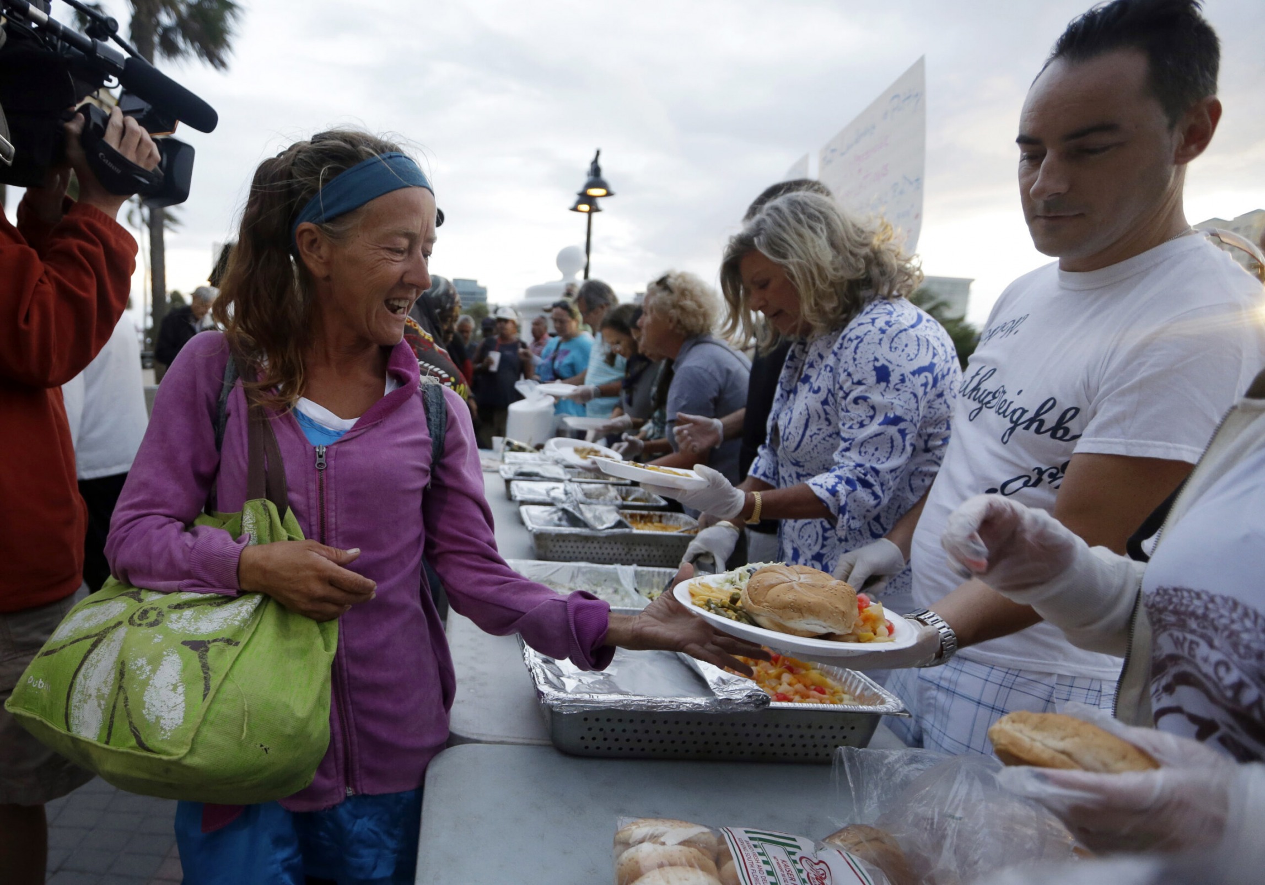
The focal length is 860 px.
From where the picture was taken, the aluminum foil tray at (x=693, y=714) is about 108cm away.
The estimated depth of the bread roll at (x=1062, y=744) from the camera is 57cm.
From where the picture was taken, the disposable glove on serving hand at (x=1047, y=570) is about 79cm away.
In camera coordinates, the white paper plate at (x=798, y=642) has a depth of 94cm.
